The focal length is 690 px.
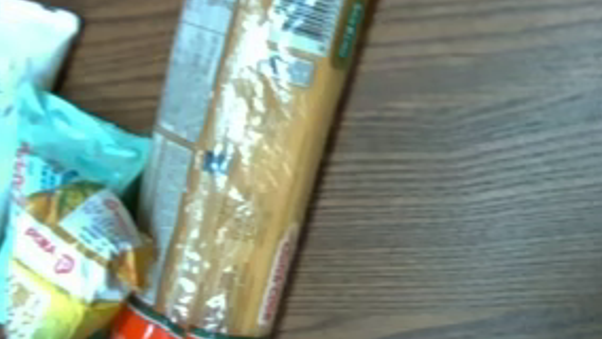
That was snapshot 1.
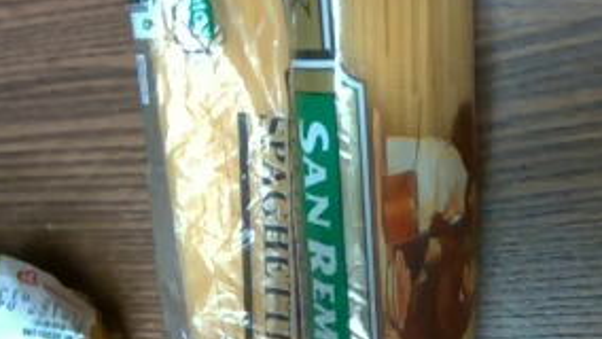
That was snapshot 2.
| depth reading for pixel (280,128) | 5.8 inches. |
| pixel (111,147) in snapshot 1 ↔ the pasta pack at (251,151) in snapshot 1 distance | 3.7 inches. |
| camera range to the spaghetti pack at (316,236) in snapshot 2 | 5.6 inches. |
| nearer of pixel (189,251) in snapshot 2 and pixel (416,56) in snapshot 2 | Pixel (416,56) in snapshot 2. |
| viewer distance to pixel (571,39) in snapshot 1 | 10.8 inches. |
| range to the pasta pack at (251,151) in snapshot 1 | 11.9 inches. |
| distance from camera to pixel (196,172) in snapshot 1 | 12.1 inches. |
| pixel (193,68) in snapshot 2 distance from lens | 6.1 inches. |
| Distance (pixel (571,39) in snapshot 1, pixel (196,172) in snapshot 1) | 6.6 inches. |
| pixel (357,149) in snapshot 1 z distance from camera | 12.4 inches. |
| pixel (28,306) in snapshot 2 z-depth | 7.6 inches. |
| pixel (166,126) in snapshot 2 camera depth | 6.4 inches. |
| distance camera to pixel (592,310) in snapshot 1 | 10.6 inches. |
